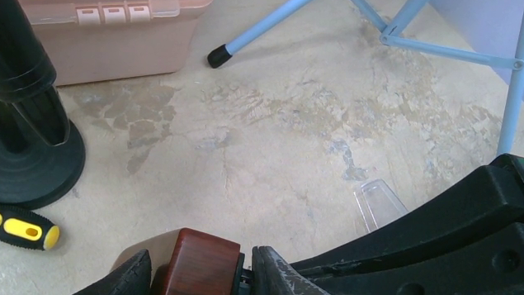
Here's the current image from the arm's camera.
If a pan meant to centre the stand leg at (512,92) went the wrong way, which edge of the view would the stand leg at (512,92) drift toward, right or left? right
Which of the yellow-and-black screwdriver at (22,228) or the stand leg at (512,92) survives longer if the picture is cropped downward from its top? the yellow-and-black screwdriver
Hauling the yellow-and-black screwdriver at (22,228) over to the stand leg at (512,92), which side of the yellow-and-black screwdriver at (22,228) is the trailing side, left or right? left
